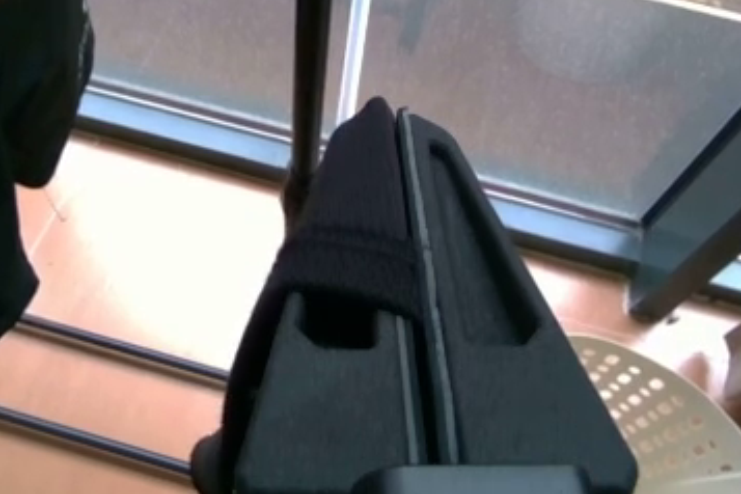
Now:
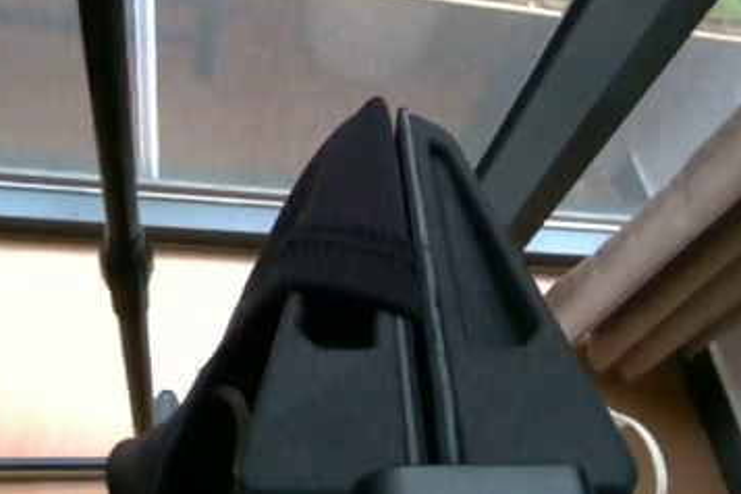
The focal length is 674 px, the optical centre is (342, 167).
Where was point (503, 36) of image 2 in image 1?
[733, 49]
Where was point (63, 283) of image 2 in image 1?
[249, 218]
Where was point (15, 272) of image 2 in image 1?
[211, 201]
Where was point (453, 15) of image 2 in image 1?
[678, 20]
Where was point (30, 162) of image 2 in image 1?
[239, 105]
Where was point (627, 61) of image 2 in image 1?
out of view
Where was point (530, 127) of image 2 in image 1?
out of view
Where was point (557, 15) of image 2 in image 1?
out of view
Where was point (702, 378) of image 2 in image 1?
out of view
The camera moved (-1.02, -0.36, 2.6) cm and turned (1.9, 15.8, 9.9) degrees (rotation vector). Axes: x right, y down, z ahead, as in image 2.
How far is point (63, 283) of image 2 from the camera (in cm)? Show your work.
Same point in image 1: (249, 218)
Lens distortion: small
Without the rotation = (249, 218) rotated by (-1.9, -15.8, -9.9) degrees = (61, 279)
Parallax in y = 279 - 283 = -4 px, too small to triangulate
Depth by eye ≈ 125.3 cm
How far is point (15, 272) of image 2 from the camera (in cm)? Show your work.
Same point in image 1: (211, 201)
Lens distortion: small
Without the rotation = (211, 201) rotated by (-1.9, -15.8, -9.9) degrees = (13, 269)
Parallax in y = 269 - 272 = -3 px, too small to triangulate
Depth by eye ≈ 124.9 cm
